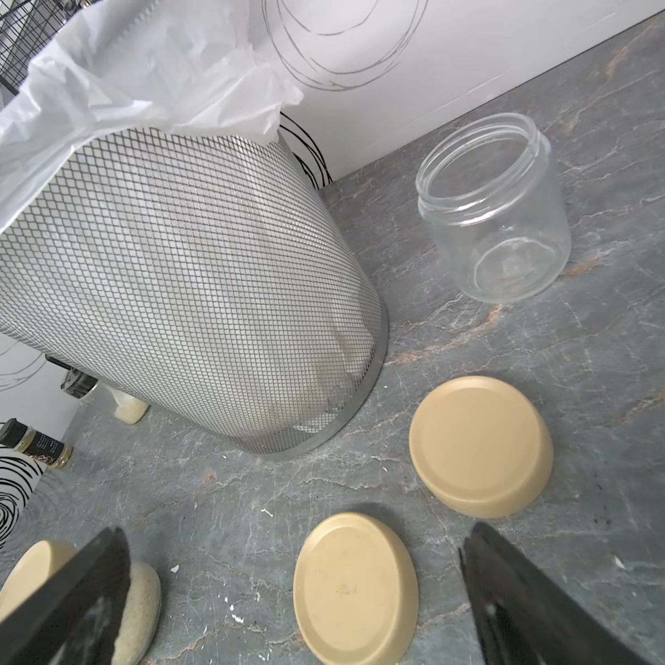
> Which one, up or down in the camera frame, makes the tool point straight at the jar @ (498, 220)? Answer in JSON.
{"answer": "up"}
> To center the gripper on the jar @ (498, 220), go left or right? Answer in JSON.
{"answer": "right"}
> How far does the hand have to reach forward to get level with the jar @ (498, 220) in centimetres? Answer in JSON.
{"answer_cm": 17.6}
